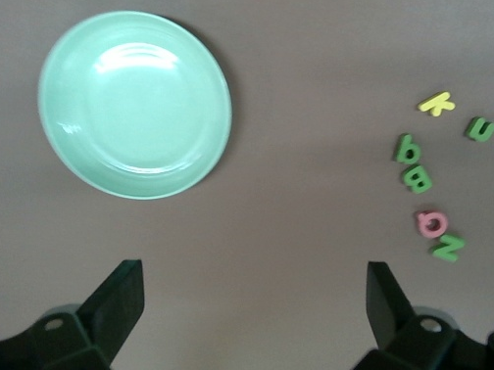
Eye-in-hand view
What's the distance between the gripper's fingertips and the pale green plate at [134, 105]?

Distance is 0.309 metres.

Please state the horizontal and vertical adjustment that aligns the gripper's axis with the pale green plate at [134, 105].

Go 0.148 metres to the left and 0.077 metres up.

